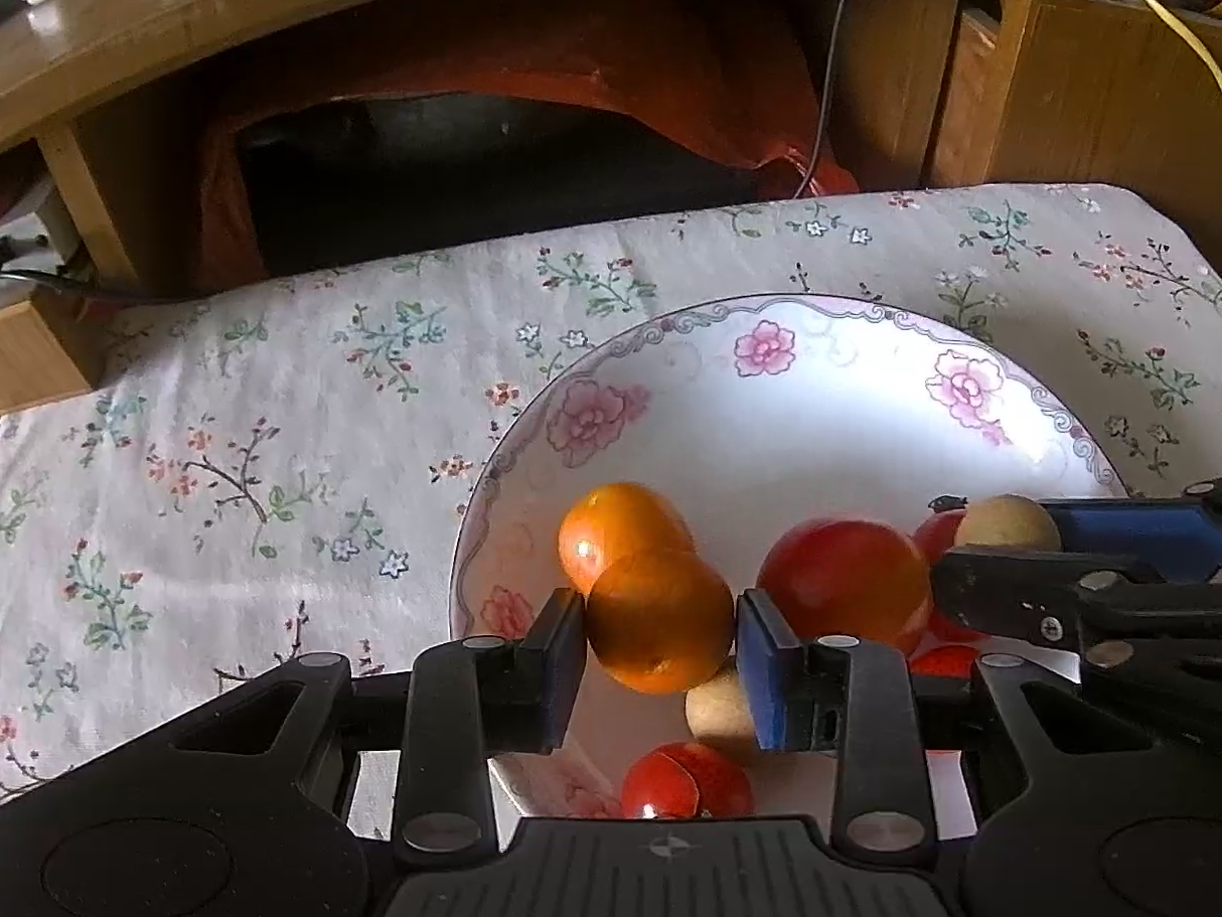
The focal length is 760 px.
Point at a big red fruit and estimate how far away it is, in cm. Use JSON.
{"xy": [845, 588], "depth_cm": 15.9}
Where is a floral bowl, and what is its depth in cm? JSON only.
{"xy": [770, 369], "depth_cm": 23.2}
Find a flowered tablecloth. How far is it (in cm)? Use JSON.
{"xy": [217, 461], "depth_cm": 23.7}
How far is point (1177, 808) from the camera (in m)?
0.054
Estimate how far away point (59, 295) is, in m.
0.233
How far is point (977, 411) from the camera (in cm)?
21.8
